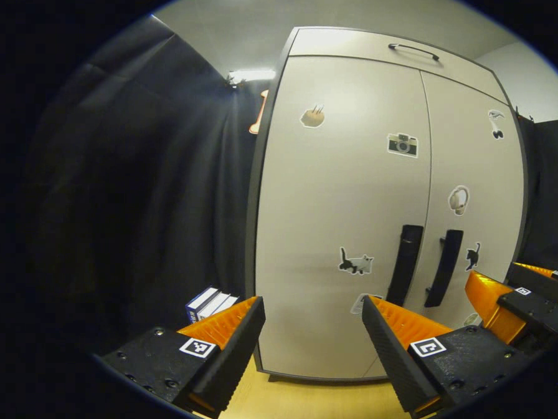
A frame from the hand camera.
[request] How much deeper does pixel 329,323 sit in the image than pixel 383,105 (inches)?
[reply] 1.8
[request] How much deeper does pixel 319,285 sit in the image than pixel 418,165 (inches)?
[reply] 2.0
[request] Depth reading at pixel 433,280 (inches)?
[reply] 8.8
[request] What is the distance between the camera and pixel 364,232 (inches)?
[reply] 10.1
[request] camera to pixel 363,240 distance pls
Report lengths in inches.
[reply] 10.1
